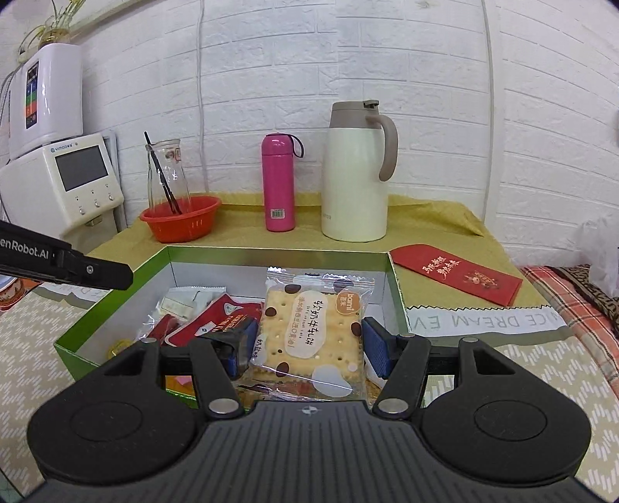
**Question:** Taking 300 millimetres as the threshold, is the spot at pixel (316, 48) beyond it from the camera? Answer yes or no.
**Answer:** Yes

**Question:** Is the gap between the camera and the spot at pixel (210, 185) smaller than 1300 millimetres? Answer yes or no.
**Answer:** Yes

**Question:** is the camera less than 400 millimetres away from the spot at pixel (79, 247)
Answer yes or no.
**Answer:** No

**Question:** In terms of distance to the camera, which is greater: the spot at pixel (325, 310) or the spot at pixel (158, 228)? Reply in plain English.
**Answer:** The spot at pixel (158, 228) is the more distant one.

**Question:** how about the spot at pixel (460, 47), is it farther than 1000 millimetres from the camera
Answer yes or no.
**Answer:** No

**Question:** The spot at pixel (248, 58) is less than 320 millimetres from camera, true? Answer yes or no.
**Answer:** No

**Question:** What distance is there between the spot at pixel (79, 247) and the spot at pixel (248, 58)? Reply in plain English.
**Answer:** Around 631 millimetres.

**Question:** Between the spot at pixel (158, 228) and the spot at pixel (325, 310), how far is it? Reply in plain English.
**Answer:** Straight line: 492 millimetres.

